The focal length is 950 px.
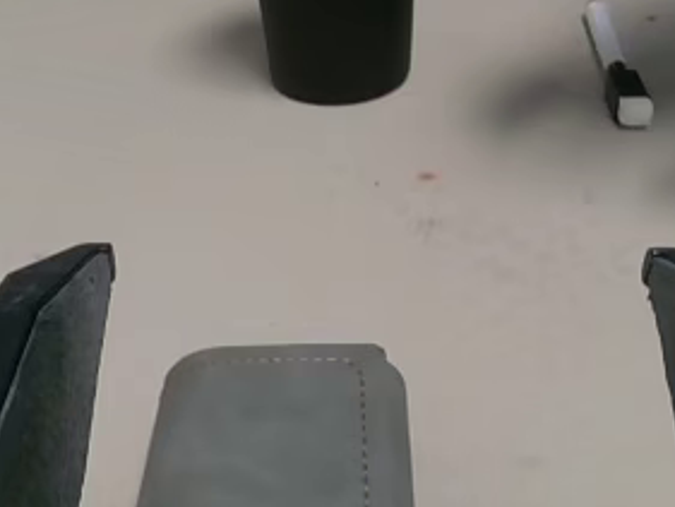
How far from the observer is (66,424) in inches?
3.91

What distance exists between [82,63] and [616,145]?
0.238 metres

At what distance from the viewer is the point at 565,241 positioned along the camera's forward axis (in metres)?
0.295

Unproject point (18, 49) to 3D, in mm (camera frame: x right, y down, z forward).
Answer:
(-155, -99, 438)

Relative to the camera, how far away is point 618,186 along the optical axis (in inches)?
12.50

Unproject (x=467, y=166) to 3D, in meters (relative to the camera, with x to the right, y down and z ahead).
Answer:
(0.046, -0.031, 0.333)

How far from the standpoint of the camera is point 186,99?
15.25 inches

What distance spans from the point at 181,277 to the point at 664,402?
0.143 meters

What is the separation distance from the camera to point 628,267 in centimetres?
28.3

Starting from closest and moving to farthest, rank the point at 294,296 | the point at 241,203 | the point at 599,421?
the point at 599,421, the point at 294,296, the point at 241,203

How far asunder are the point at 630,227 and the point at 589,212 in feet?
0.045

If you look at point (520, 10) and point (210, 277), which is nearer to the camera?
point (210, 277)

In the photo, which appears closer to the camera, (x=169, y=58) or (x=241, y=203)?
(x=241, y=203)

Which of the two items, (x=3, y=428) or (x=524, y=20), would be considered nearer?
(x=3, y=428)

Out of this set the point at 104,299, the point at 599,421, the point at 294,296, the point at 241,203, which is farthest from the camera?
the point at 241,203

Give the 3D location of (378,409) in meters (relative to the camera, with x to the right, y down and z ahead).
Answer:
(0.009, 0.034, 0.211)

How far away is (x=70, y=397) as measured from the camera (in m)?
0.102

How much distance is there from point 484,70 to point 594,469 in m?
0.210

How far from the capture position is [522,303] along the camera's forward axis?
0.895 feet

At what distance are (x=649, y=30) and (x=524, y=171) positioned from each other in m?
0.134

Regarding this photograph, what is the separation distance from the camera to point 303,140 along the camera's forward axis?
0.355 metres

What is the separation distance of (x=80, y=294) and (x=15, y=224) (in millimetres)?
229

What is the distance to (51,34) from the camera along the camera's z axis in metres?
0.452
